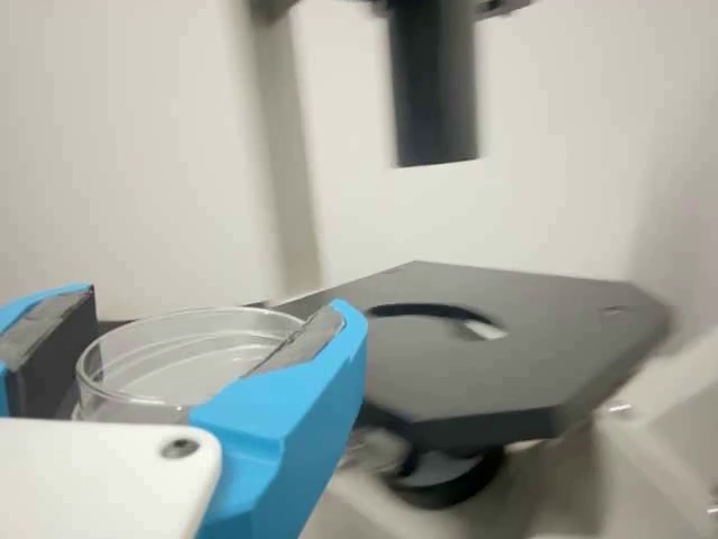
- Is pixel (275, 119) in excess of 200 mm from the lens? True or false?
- True
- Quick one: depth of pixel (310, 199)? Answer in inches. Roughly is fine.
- Its depth is about 13 in.
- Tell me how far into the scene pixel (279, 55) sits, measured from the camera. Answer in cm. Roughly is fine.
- 30 cm or so.
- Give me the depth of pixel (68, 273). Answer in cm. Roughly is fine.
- Approximately 82 cm.
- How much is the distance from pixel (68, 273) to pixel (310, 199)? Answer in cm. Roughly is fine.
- approx 67 cm
